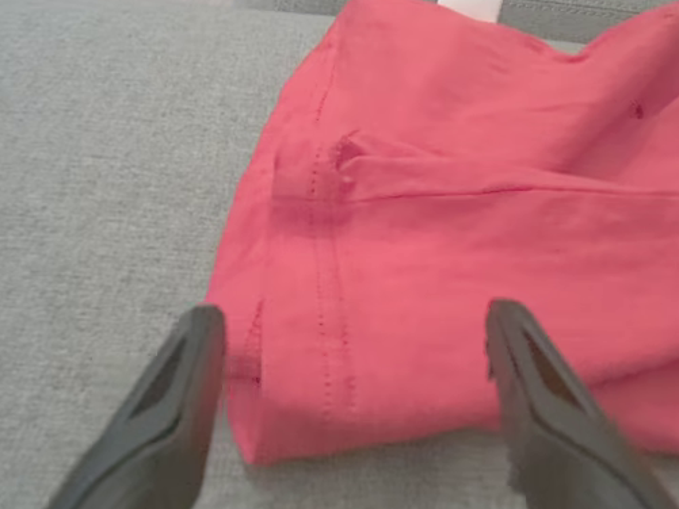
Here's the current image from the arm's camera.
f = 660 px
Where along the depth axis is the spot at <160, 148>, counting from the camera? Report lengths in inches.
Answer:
around 8.5 in
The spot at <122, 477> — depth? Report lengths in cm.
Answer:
around 7.2 cm
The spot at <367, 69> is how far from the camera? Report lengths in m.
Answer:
around 0.231 m
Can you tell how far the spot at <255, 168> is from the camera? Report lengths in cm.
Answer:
around 19.2 cm
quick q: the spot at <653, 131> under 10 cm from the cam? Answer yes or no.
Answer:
no
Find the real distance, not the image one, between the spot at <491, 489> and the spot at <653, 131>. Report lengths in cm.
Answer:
around 16.0 cm
